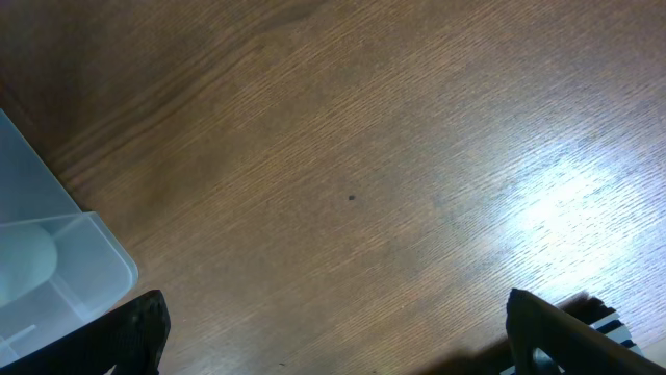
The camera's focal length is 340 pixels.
Operator: tool tip to the container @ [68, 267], distance please
(in millimeters) Leave out the unit.
Robot: 310
